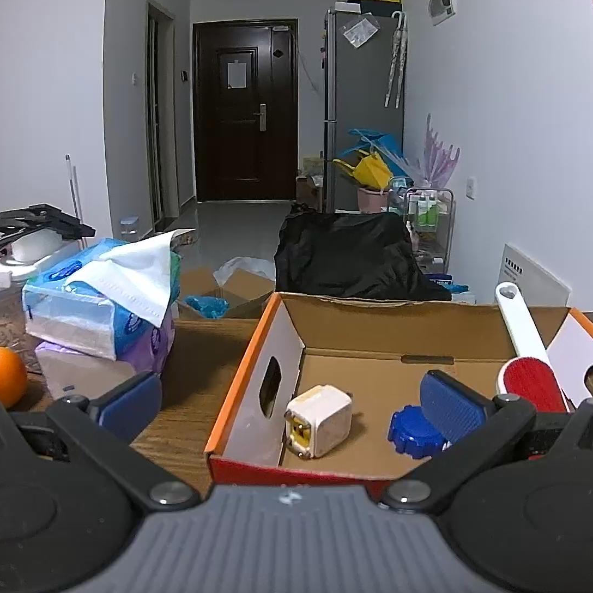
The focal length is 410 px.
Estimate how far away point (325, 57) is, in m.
2.64
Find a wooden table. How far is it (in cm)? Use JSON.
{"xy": [180, 417], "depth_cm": 33.3}
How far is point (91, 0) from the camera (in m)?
1.93
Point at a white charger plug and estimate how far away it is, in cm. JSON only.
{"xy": [320, 420], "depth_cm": 27.8}
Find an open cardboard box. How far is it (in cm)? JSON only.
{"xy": [239, 389], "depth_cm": 26.2}
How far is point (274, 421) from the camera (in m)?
0.30
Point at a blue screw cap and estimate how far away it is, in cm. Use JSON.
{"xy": [410, 430], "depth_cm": 29.3}
